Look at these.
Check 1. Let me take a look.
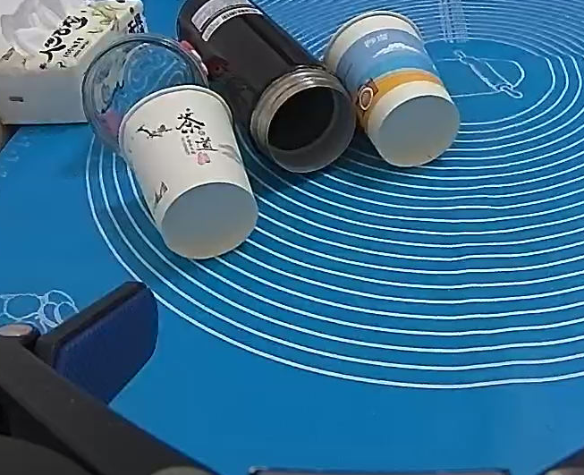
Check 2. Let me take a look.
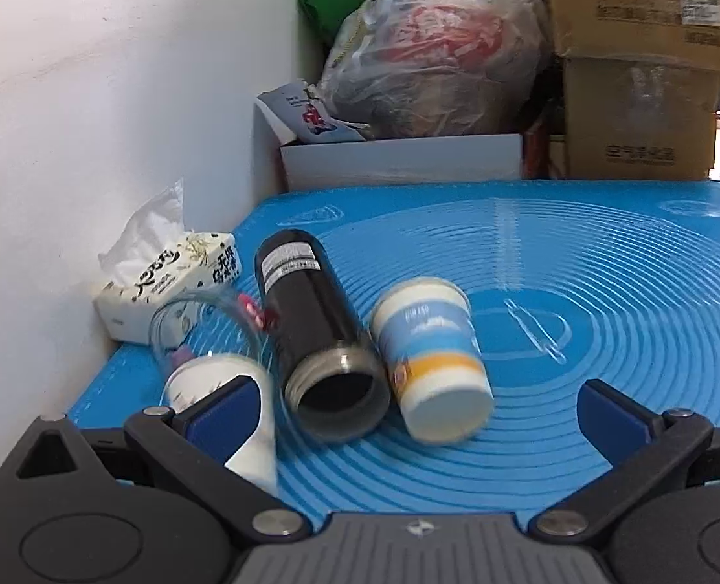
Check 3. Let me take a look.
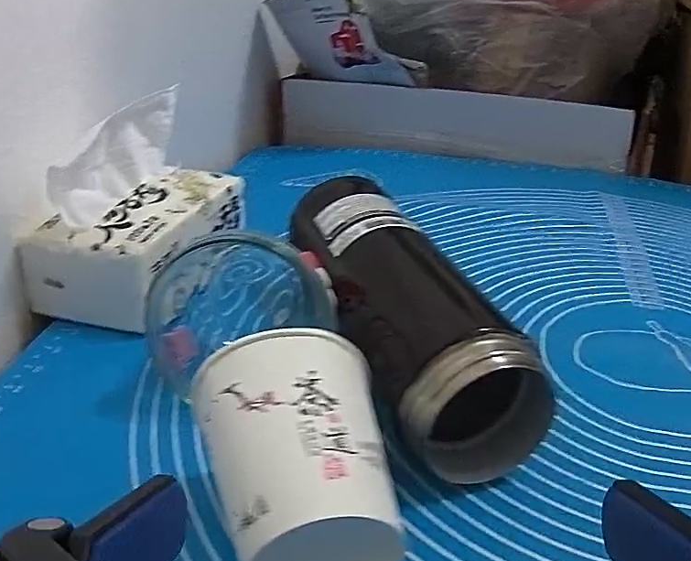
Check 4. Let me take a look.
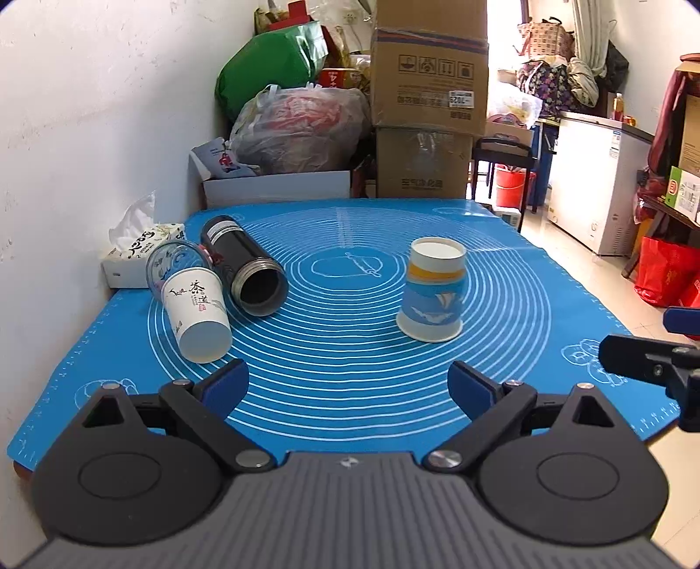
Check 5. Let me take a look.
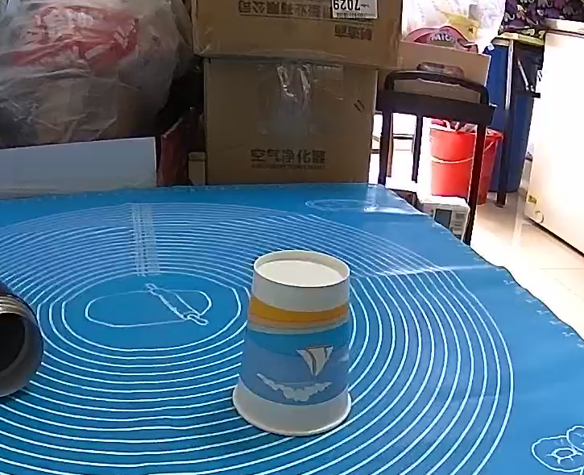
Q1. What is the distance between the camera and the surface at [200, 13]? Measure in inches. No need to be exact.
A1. Roughly 27 inches

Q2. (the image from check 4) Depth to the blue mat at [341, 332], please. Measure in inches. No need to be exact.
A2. Roughly 13 inches

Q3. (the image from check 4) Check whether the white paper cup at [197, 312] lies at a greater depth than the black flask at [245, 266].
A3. No

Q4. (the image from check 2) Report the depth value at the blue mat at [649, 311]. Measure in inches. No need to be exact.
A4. Roughly 13 inches

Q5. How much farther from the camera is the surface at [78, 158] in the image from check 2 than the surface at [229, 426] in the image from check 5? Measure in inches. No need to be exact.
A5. 2 inches

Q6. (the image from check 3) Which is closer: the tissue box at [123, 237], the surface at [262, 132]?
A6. The tissue box at [123, 237]

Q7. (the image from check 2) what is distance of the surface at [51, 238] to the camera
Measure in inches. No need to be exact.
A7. Roughly 14 inches

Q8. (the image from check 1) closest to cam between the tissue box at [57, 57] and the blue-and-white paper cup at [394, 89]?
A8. The blue-and-white paper cup

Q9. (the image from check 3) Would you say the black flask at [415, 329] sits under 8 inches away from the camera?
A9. No

